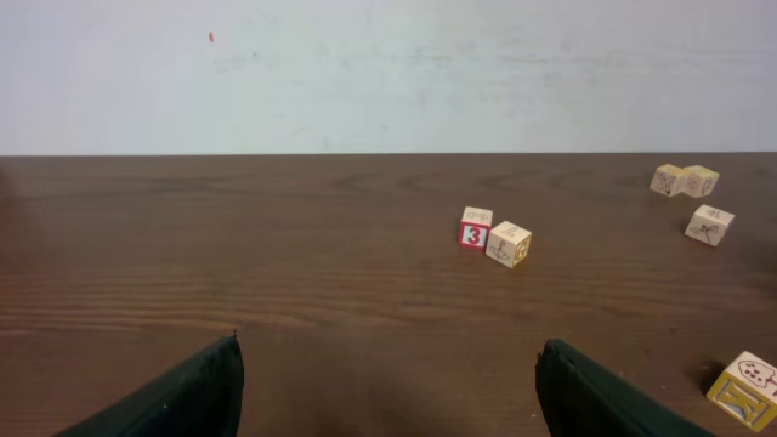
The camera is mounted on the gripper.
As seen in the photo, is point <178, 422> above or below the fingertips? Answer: Below.
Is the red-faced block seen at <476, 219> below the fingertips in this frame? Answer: No.
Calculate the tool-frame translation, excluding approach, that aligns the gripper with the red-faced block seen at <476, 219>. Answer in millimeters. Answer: 86 mm right, 103 mm down.
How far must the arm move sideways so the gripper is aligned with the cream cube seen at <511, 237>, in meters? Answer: 0.114 m right.
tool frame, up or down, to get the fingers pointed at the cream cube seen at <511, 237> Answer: Down.
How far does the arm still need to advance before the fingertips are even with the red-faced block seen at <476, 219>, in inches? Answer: 11.3 in.
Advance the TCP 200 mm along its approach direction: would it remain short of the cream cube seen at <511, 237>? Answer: Yes.
